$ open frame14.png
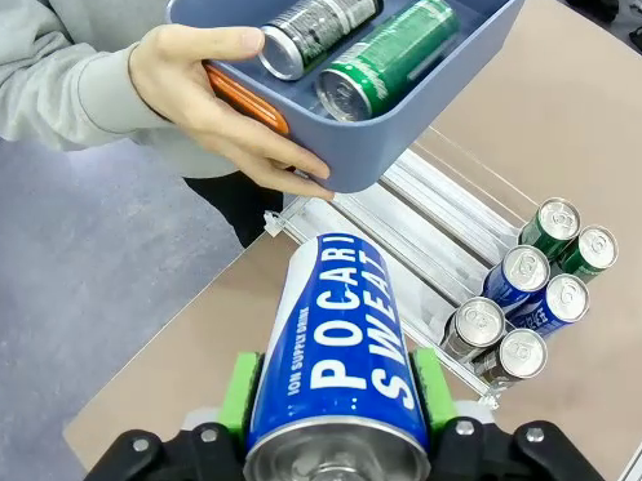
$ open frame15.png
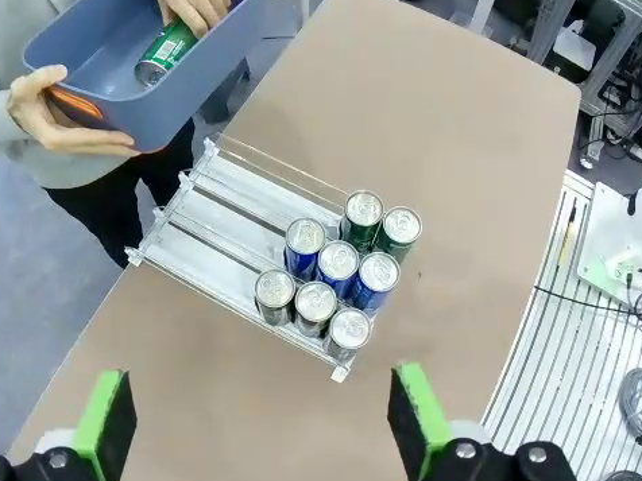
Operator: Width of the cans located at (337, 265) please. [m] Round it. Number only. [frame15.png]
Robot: 0.05
